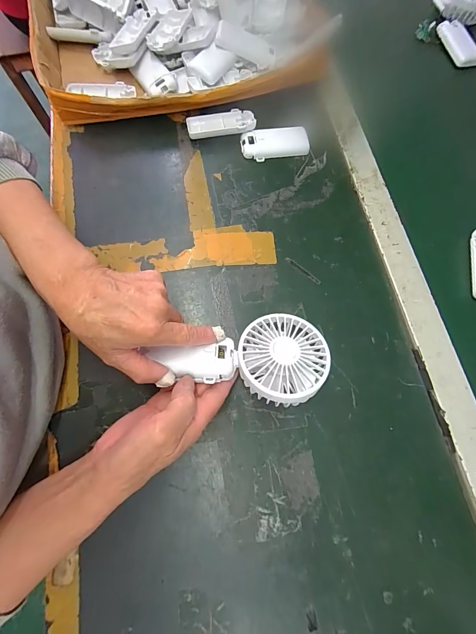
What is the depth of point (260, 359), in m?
0.289
